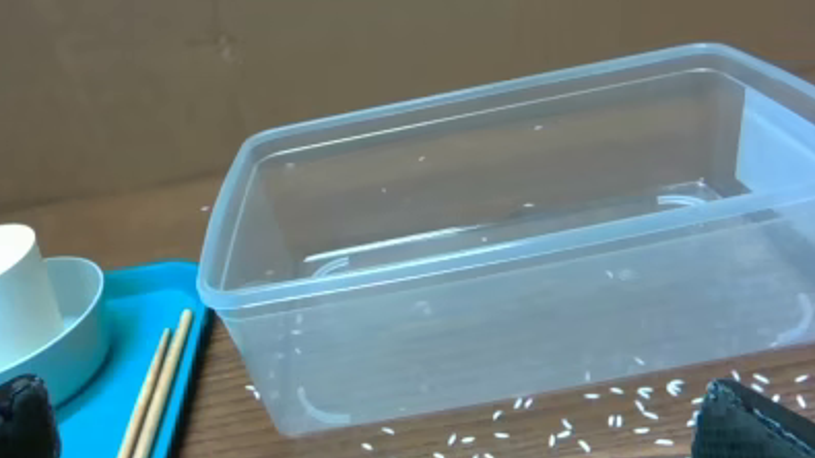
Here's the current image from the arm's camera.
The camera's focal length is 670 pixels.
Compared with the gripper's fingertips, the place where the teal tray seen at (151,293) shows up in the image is higher.
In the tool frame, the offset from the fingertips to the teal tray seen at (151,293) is 6.3 inches to the left, 8.2 inches down and 12.8 inches forward.
